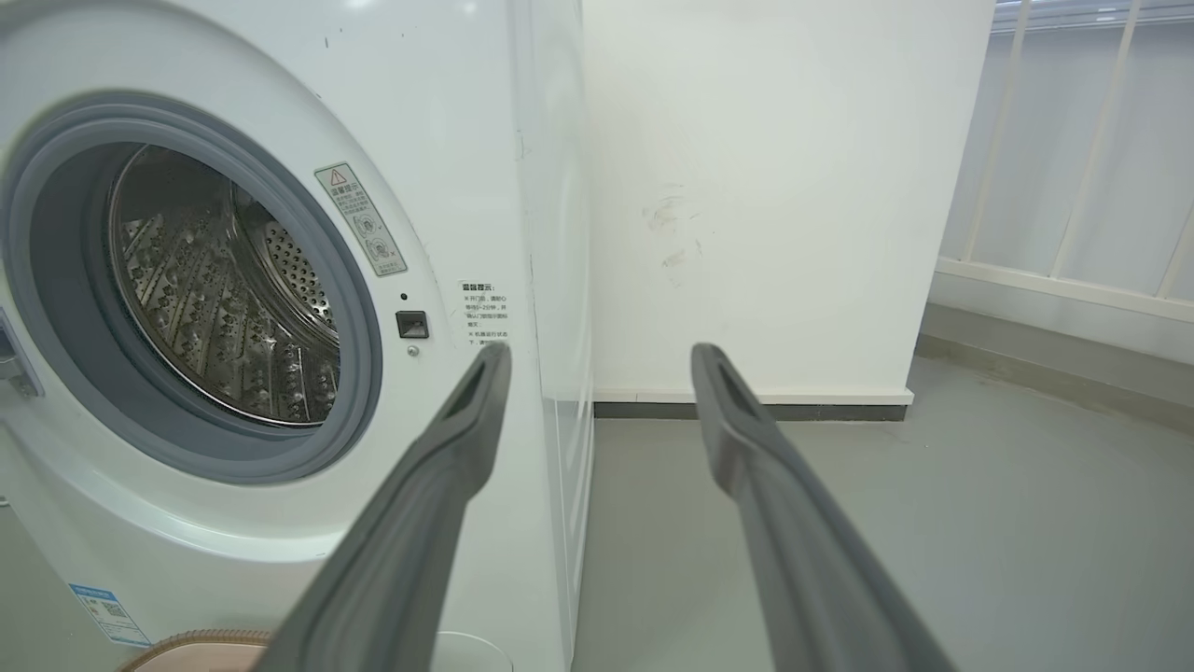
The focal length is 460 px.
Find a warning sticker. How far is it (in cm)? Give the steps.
Position in the image: (354, 203)
Endpoints: (330, 167), (395, 272)
Span in pixels = sqrt((395 - 330)**2 + (272 - 167)**2) = 123 px
Actual span ~ 8.3 cm
Depth = focal length * actual span / span in pixels = 460 * 8.3 / 123 = 31.0 cm
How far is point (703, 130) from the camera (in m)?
0.842
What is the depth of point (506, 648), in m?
0.486
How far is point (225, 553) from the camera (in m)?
0.458
